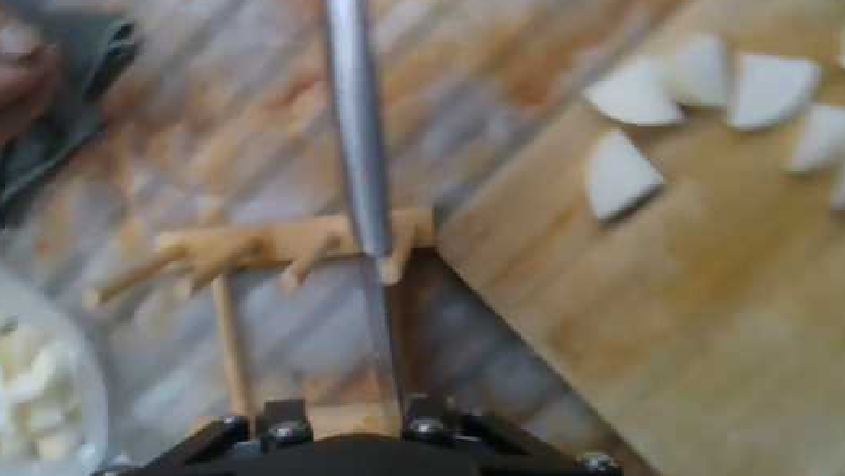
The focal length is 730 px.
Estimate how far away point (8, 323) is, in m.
0.413
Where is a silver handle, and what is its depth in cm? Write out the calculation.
Pixel: (350, 54)
Endpoints: (336, 118), (380, 113)
Apparent size = sqrt((380 - 336)**2 + (118 - 113)**2) = 44 px
Physical size ~ 1.8 cm
Distance from the camera = focal length * physical size / apparent size = 730 * 1.8 / 44 = 29.9 cm
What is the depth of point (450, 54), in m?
0.384
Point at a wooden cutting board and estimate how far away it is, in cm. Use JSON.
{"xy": [697, 310], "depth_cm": 36.8}
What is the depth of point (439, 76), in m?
0.386
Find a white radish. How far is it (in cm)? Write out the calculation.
Pixel: (621, 181)
Endpoints: (589, 198), (641, 154)
Apparent size = sqrt((641 - 589)**2 + (198 - 154)**2) = 68 px
Physical size ~ 3.1 cm
Distance from the camera = focal length * physical size / apparent size = 730 * 3.1 / 68 = 33.3 cm
